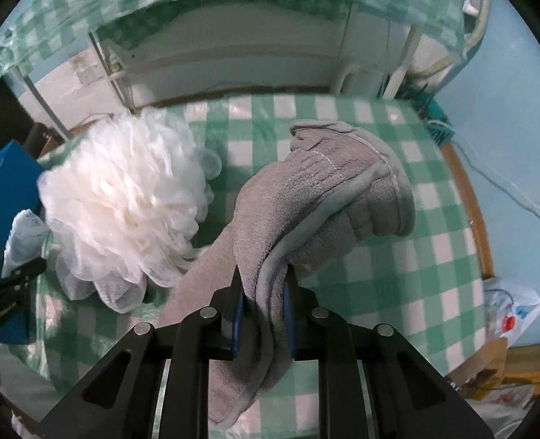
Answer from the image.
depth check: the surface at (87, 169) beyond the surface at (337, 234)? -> yes
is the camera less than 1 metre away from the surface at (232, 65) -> yes
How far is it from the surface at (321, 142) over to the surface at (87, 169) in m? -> Looks like 0.173 metres.
